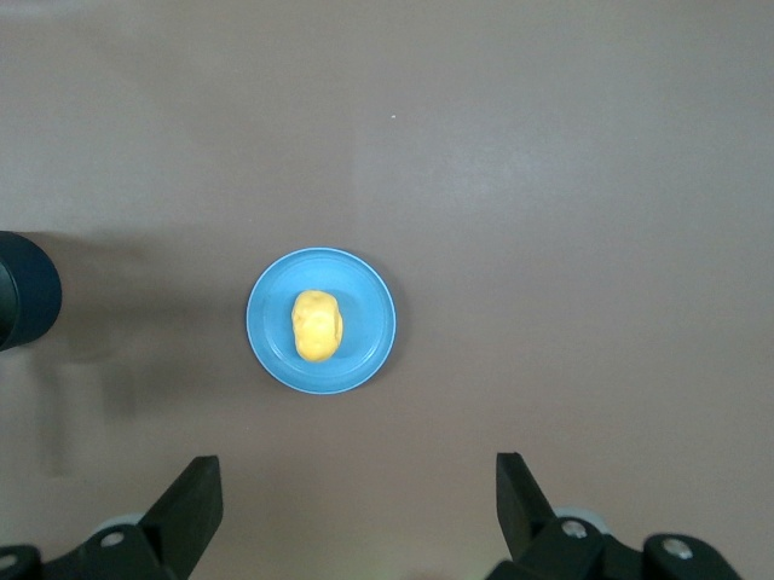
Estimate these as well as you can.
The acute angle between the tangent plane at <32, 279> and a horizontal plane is 83°.
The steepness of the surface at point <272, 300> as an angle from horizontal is 13°.
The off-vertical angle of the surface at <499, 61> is 90°.
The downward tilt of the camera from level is 81°.
